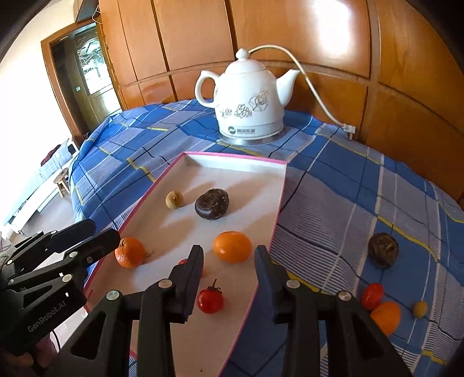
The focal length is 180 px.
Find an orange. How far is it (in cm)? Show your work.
Position in the image: (232, 246)
Endpoints: (212, 247), (251, 247)
Size in the image = 251 - 212 = 39 px
Real size ≈ 4.1 cm
Depth = focal length * real size / size in the image = 180 * 4.1 / 39 = 18.9 cm
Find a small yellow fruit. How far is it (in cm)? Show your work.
Position in the image: (174, 199)
Endpoints: (165, 200), (183, 200)
Size in the image = 183 - 165 = 18 px
Real size ≈ 2.6 cm
Depth = focal length * real size / size in the image = 180 * 2.6 / 18 = 26.0 cm
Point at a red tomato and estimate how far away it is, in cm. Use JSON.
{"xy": [210, 300], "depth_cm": 14.6}
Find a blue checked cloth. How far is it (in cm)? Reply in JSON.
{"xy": [345, 192], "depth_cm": 23.6}
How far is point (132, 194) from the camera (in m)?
0.295
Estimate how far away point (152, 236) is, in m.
0.230
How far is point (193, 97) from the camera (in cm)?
64.4
